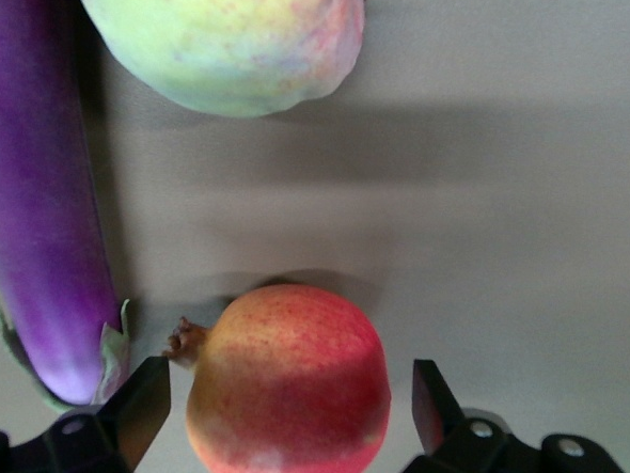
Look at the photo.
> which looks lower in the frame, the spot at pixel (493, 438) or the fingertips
The spot at pixel (493, 438) is lower in the frame.
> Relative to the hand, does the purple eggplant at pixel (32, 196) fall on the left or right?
For the purple eggplant at pixel (32, 196), it's left.
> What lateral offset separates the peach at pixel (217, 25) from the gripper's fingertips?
Probably 0.5 inches left.
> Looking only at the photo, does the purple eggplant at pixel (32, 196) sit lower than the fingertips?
No.
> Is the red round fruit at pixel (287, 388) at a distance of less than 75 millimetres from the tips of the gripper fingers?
Yes
